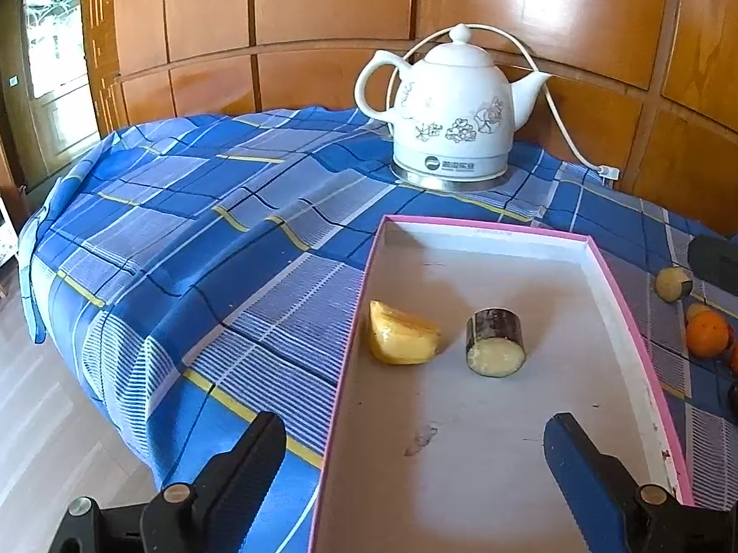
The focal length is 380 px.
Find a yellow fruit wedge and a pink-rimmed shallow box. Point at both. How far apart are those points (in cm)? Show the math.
Yellow fruit wedge: pixel (401, 339), depth ≈ 22.1 cm
Pink-rimmed shallow box: pixel (452, 549), depth ≈ 15.6 cm
Gap across the image ≈ 10.2 cm
Depth gap = 22.1 − 15.6 = 6.5 cm
Total distance = √(gap across the image² + depth gap²) = √(10.2² + 6.5²) = 12.1 cm
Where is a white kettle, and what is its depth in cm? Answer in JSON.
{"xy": [455, 113], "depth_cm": 36.5}
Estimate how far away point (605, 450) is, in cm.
19.4
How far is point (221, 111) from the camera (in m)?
0.756
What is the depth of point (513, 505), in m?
0.172
